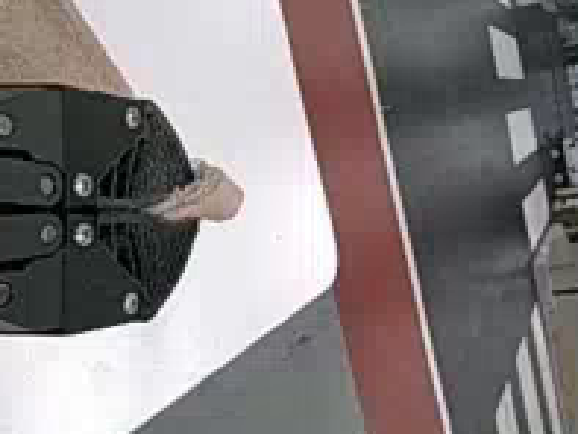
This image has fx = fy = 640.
**Camera distance of the point at (470, 423)? (in metres)**
3.70

**Order the point at (409, 195) and the point at (347, 68) by distance to the camera: which is closest?**
point at (347, 68)

**How much farther than the point at (139, 376) is the point at (209, 39) from the camera? (in metres)**
0.12

